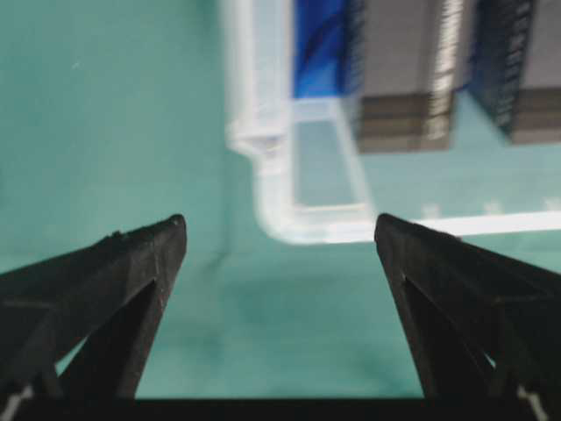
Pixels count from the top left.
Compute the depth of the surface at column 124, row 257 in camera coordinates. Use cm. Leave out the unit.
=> 12.3
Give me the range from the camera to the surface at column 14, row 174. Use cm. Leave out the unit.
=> 42.9
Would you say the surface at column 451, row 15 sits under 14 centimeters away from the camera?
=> Nope
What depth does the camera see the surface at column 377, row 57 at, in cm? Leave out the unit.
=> 27.5
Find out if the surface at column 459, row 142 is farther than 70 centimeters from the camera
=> Nope
